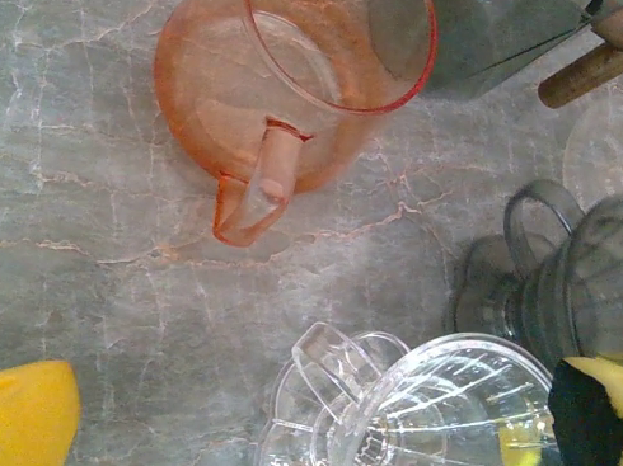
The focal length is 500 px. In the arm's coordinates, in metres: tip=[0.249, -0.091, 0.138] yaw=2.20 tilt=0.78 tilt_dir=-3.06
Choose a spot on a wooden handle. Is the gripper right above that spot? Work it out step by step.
Wooden handle: pixel (612, 59)
Going straight down, the gripper lands at: (173, 338)
Offset right in the image ≈ 0.205 m
Offset up in the image ≈ 0.136 m
Image right, in the arm's axes = (cos(yaw), sin(yaw)) = (cos(2.20), sin(2.20)) = (-0.589, 0.808)
Image up, in the arm's axes = (-sin(yaw), cos(yaw)) = (-0.808, -0.589)
Move = offset right * image right + offset up * image up = 0.205 * (-0.589, 0.808) + 0.136 * (-0.808, -0.589) = (-0.231, 0.086) m
Goal = tip + move = (0.249, -0.091) + (-0.231, 0.086) = (0.018, -0.005) m
Length of the move = sqrt((-0.231)^2 + 0.086^2) = 0.246 m
Lined up (within 0.02 m)? 0.246 >= 0.02, so no
